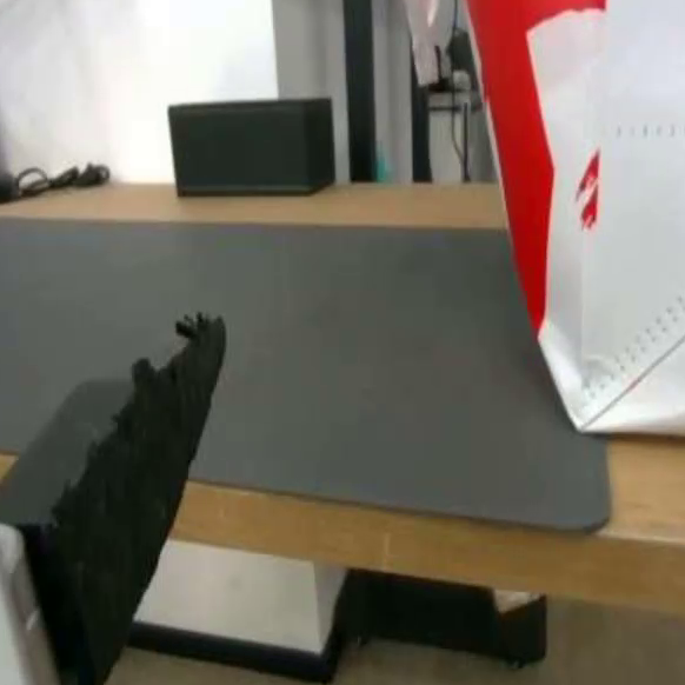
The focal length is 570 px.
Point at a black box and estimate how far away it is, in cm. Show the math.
Location: (263, 145)
Endpoints: (173, 151), (333, 145)
Apparent size = √((333 - 173)² + (151 - 145)²) = 160 px
Actual size ≈ 22.4 cm
Depth = focal length × actual size / apparent size = 570 × 22.4 / 160 = 79.8 cm
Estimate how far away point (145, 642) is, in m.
1.28
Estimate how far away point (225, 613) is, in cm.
121.5
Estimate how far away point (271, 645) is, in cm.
121.0
